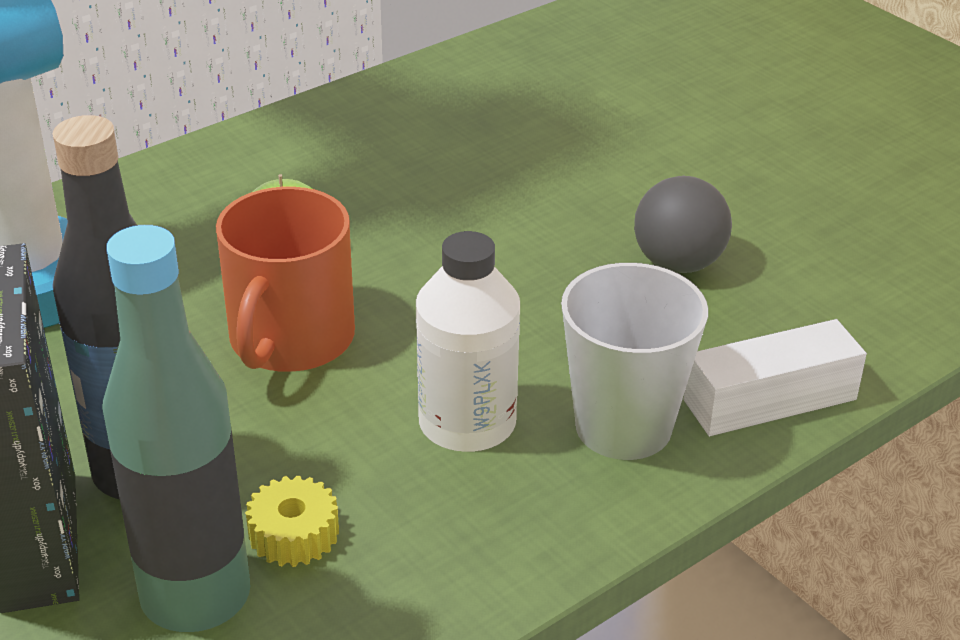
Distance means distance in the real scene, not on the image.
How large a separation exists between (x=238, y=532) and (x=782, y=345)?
357mm

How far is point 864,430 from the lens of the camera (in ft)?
3.095

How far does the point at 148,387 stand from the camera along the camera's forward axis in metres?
0.717

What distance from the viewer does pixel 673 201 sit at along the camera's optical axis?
102.5 centimetres

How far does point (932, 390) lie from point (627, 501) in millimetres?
228

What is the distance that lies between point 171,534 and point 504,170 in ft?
1.605

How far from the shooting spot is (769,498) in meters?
0.908

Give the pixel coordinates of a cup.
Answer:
(627, 381)

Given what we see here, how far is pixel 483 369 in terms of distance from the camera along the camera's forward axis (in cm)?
88.4

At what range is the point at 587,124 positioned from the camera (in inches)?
48.03

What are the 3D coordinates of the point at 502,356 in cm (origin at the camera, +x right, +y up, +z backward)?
(1.3, -2.1, -88.6)

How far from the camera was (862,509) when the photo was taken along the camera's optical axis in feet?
5.480

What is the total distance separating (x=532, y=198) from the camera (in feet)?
3.729

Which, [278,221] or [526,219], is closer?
[278,221]

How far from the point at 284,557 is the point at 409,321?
8.87 inches

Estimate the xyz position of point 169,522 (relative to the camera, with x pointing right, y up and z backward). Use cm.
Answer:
(-15.4, -10.0, -76.0)

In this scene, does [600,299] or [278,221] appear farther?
[278,221]

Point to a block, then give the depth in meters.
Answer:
(774, 377), 0.923 meters
